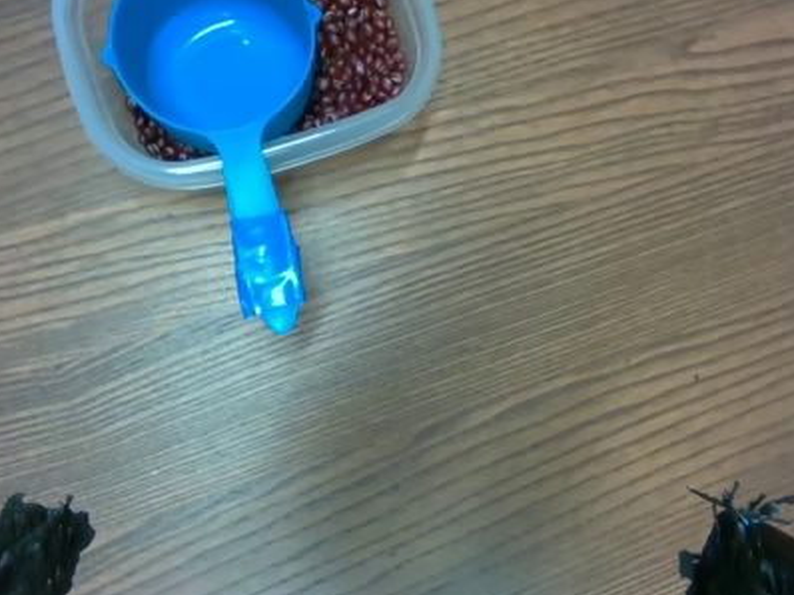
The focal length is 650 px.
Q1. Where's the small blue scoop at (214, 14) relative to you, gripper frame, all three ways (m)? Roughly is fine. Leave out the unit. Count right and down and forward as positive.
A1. -0.09, -0.07, 0.28

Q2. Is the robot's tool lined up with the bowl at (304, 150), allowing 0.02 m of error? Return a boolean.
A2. False

